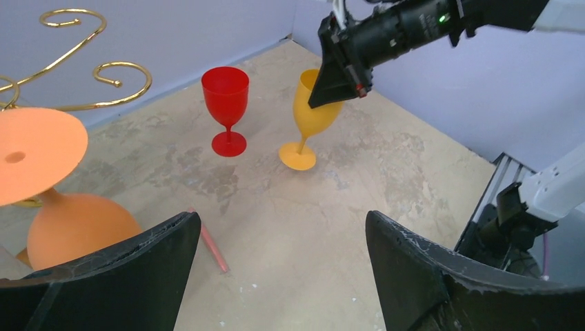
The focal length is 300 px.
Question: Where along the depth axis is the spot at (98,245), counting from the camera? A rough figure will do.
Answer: 22 cm

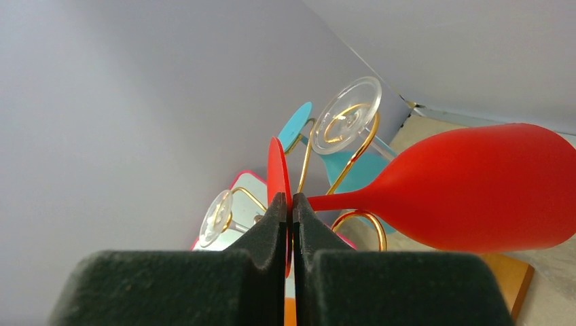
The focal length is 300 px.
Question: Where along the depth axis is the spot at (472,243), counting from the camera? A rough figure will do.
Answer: 15 cm

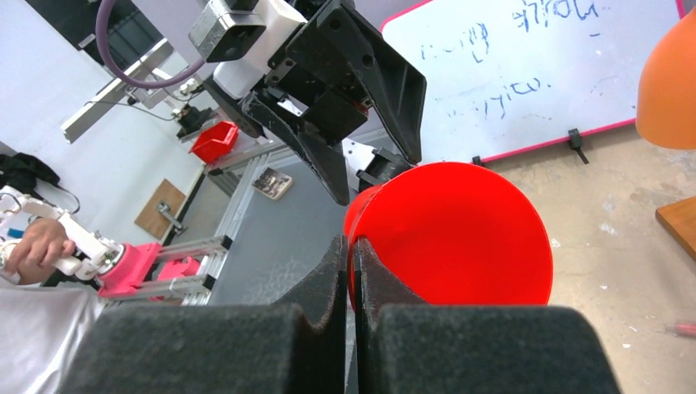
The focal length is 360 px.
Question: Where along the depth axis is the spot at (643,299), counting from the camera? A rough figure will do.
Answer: 41 cm

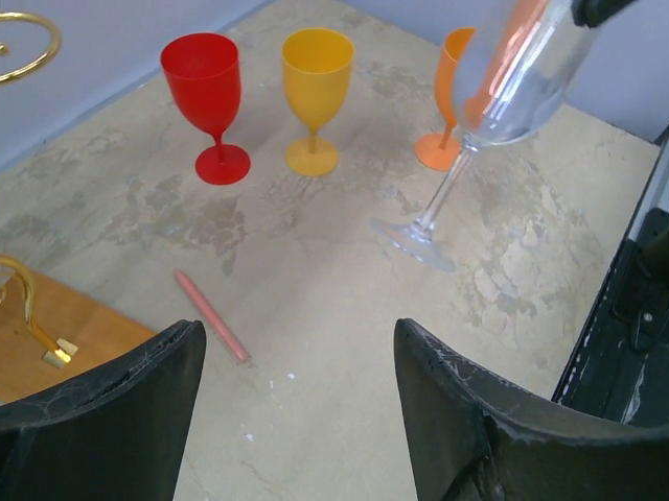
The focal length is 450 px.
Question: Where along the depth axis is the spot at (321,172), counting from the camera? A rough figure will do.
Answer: 61 cm

